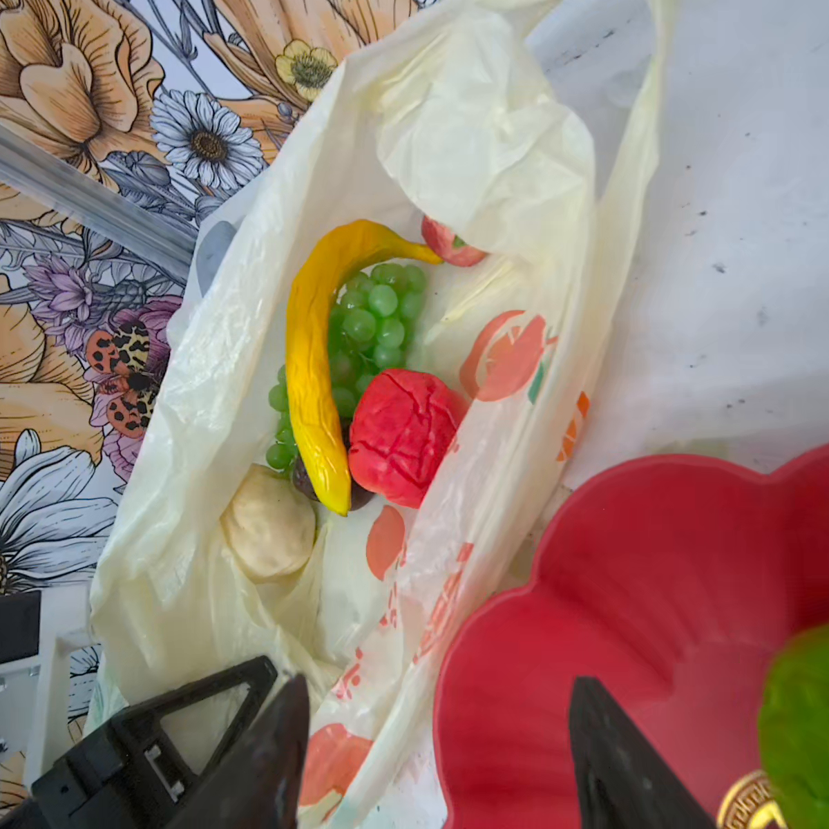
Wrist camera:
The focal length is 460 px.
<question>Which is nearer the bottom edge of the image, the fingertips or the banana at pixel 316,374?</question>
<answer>the fingertips</answer>
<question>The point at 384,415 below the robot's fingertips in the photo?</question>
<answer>no</answer>
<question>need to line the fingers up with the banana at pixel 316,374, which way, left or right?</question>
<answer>left</answer>
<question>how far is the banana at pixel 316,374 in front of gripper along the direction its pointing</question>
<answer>~18.8 centimeters</answer>
